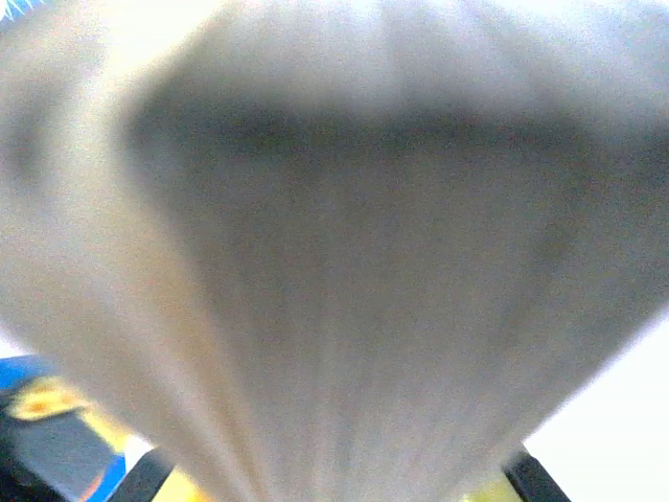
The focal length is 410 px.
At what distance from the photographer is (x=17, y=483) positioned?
209mm

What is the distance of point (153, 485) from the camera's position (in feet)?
0.176

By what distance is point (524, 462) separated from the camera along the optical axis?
0.060 m

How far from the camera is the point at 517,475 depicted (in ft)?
0.184

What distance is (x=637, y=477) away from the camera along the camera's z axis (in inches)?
8.06

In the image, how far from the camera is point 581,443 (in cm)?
22.6

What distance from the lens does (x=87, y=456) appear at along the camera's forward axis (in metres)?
0.215

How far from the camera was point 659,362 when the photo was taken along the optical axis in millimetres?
197

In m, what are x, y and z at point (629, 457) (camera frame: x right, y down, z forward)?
(0.151, 0.105, 0.207)

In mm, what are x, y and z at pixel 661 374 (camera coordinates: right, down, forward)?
(159, 60, 196)

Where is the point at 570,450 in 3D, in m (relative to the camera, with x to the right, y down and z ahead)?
(0.135, 0.113, 0.231)

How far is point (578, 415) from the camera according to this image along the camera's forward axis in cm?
22.7
